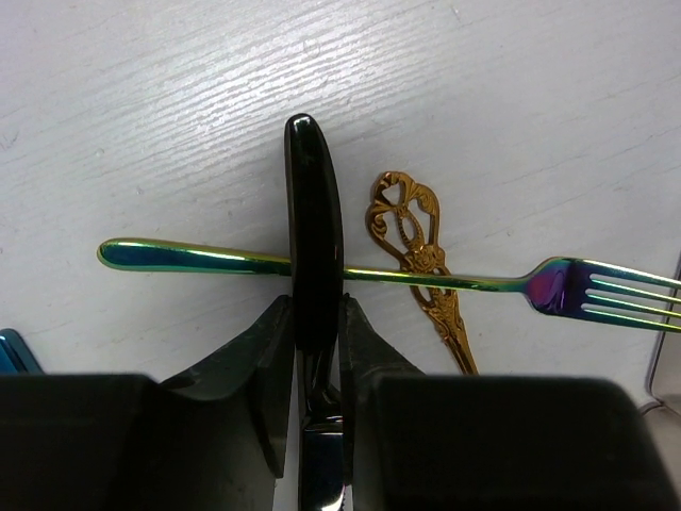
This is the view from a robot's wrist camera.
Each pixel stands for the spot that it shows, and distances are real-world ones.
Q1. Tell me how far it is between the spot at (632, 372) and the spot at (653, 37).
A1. 5.0 inches

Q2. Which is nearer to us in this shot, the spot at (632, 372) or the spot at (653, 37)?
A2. the spot at (653, 37)

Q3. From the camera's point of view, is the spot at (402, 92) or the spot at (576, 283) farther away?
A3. the spot at (576, 283)

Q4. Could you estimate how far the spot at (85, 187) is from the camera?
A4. 5.3 inches

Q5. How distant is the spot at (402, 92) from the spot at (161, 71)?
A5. 3.0 inches

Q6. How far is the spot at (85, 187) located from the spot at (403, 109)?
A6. 4.2 inches

